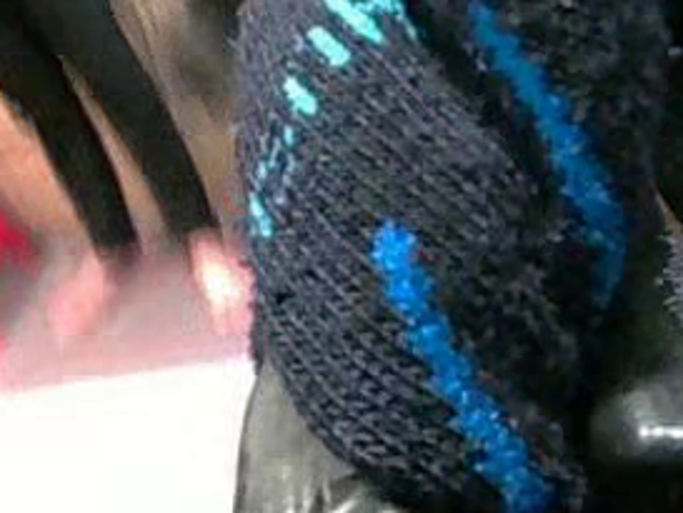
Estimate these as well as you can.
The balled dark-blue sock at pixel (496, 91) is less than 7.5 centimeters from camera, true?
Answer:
Yes.
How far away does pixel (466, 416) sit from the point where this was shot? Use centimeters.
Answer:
Approximately 5.6 centimeters.
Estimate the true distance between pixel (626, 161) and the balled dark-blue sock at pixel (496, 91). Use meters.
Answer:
Approximately 0.009 meters.
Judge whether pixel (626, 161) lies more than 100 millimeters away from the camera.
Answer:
No.
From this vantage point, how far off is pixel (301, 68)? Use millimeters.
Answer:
Approximately 59 millimeters.
